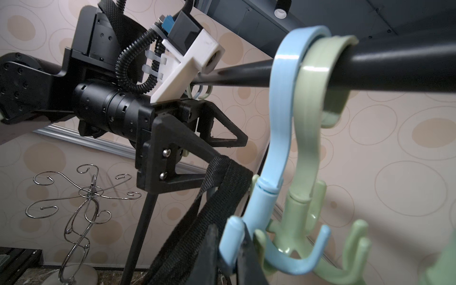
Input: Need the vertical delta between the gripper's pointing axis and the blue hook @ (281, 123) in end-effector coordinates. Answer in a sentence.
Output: Looking through the wrist camera, the vertical separation between the gripper's forward line and the blue hook @ (281, 123) is 2.5 inches up.
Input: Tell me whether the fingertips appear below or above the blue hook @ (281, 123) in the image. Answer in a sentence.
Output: In the image, the fingertips are below the blue hook @ (281, 123).
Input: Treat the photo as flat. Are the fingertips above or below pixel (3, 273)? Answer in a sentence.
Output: The fingertips appear above pixel (3, 273) in the photo.
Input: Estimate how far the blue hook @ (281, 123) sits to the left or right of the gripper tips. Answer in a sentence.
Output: The sideways correction needed to align the end effector with the blue hook @ (281, 123) is 0.9 inches to the right.
